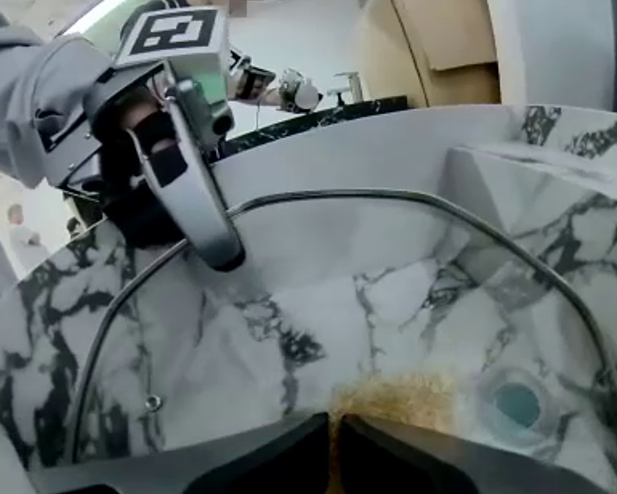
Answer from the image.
Input: distance camera the bluish drain near x=518, y=404
Give it in m.
Output: 0.104
Input: Report the depth value at point x=302, y=244. Give it in m.
Output: 0.283
Input: How far into the scene is point x=234, y=178, counting from the camera (m)?
Output: 0.248
Input: Farther one, point x=305, y=156 or point x=205, y=305?
Output: point x=205, y=305
Input: Measure the straight-line distance from the bluish drain near x=518, y=404 to point x=314, y=257. Give it in m.
Output: 0.245
Input: How far does the camera sit from point x=314, y=257 (m)?
Output: 0.290
Input: Tell me whether point x=217, y=457 is closer to the camera than point x=524, y=361. Answer yes or no.
Output: yes
Input: What is the Euclidean distance between point x=524, y=361 and point x=305, y=156 (m)?
Output: 0.265
